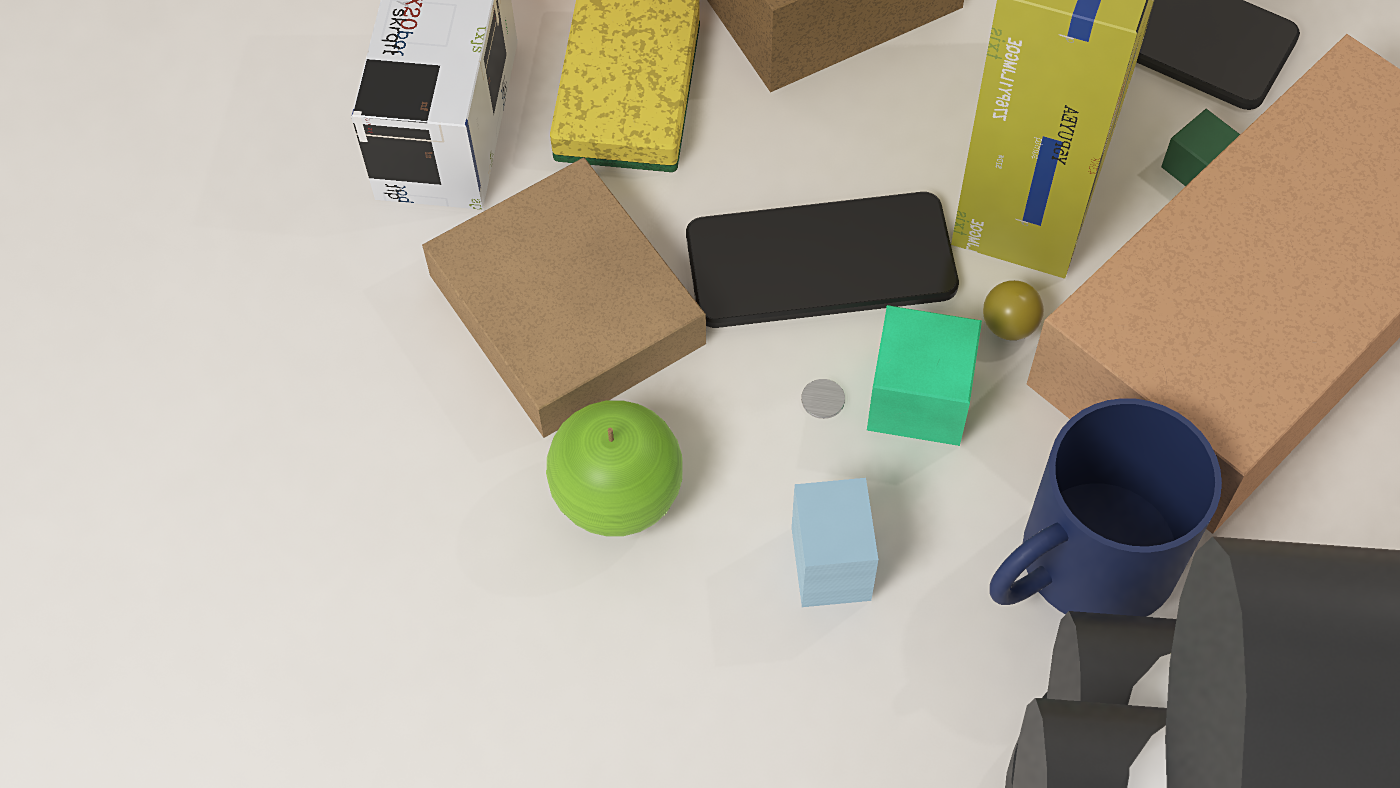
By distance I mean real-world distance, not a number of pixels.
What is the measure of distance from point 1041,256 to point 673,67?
0.235m

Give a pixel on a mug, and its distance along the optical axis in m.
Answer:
(1121, 498), 0.977 m

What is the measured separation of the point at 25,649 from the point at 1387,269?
0.709m

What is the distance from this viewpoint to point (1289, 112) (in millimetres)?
1012

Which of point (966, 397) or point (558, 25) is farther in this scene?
point (558, 25)

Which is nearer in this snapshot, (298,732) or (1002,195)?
(298,732)

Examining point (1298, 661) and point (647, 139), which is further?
point (647, 139)

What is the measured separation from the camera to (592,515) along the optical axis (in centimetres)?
93.5

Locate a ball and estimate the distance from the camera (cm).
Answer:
[1013,310], 100.2 cm

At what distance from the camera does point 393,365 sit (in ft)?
3.363

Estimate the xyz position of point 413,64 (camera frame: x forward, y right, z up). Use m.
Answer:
(1.022, -0.153, 0.176)

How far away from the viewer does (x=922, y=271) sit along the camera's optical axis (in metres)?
1.039

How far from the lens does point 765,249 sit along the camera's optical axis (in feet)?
3.436

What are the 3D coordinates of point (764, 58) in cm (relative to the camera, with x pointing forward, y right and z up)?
(109.1, 3.7, 19.2)

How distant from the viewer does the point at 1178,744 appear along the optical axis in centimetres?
57.8

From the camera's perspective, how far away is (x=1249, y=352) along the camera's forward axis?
94.3 cm

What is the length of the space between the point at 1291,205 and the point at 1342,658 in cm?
52.8

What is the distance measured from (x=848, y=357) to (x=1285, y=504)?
0.238 meters

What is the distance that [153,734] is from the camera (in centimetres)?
92.9
